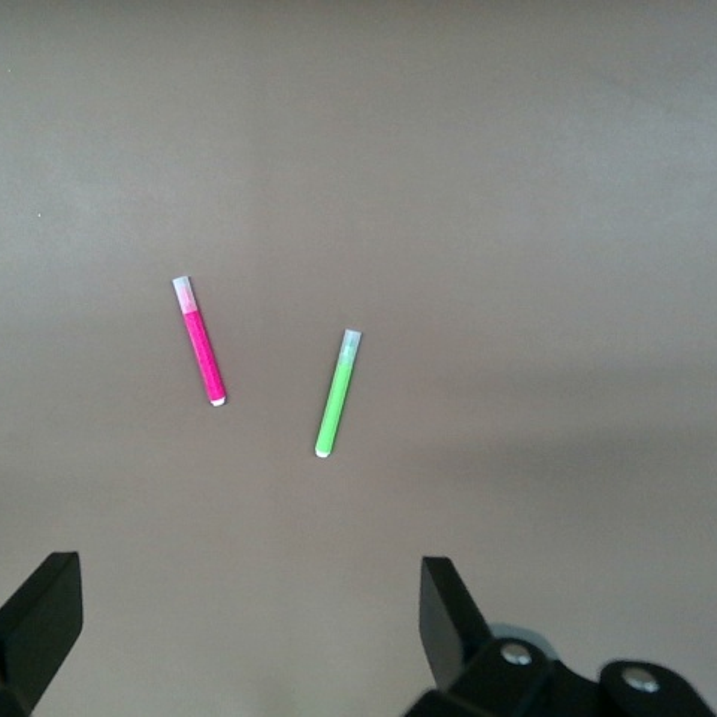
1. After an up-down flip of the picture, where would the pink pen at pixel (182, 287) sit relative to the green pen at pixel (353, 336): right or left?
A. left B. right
A
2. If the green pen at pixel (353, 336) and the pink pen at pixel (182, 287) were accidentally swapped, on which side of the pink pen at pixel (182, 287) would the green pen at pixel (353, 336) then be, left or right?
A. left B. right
A
